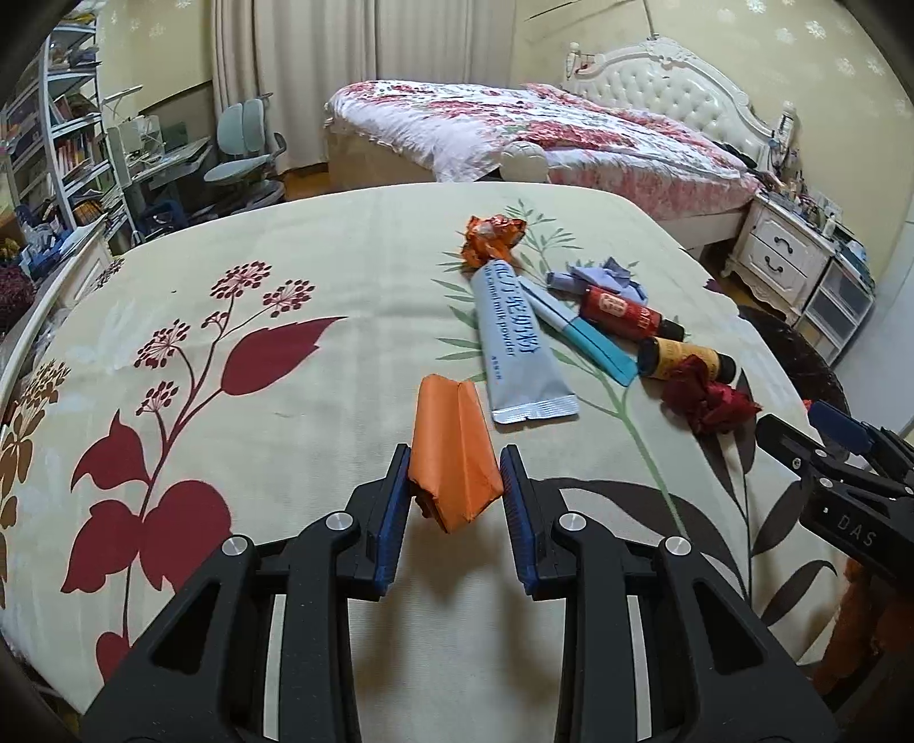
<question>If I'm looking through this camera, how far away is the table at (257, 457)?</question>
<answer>144 mm</answer>
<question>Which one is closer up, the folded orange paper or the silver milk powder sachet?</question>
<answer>the folded orange paper</answer>
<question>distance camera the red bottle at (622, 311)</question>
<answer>195 mm</answer>
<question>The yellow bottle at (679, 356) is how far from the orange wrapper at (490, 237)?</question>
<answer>140 mm</answer>
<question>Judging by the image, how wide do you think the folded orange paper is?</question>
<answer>27 mm</answer>
